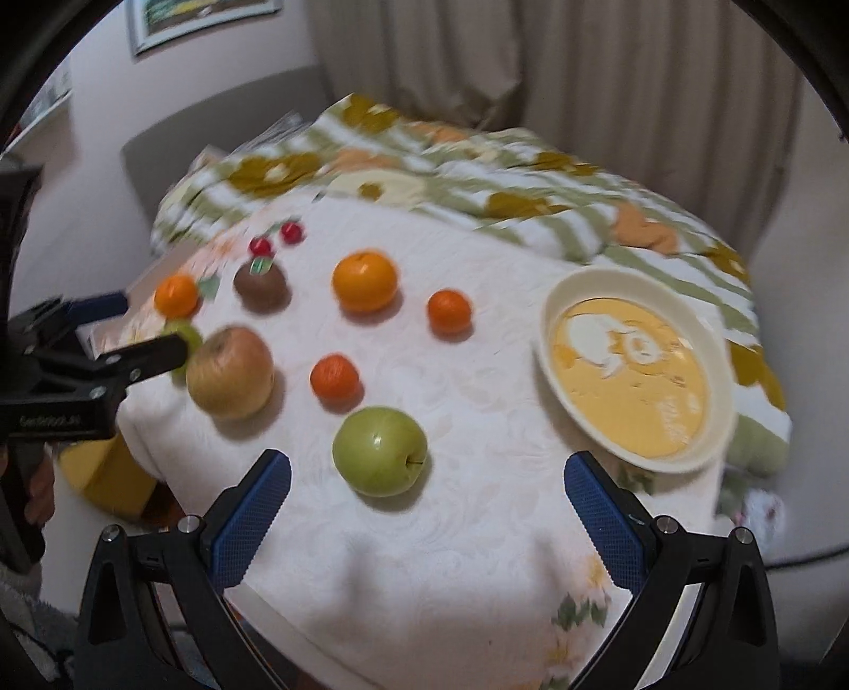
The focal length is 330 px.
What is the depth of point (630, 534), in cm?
6.2
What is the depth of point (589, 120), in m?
0.907
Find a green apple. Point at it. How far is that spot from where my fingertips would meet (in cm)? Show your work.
Where the fingertips would meet: at (427, 453), depth ~ 12.9 cm
Green apple: at (378, 446), depth ~ 16.5 cm
Ahead = object depth - fingertip depth = 16.5 - 12.9 = 3.6 cm
Right of the fingertips ~ -2.5 cm
Down from the fingertips ~ 0.7 cm
Straight-line distance = sqrt(ahead**2 + right**2 + down**2) = sqrt(3.6**2 + (-2.5)**2 + 0.7**2) = 4.4 cm
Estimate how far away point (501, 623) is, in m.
0.142
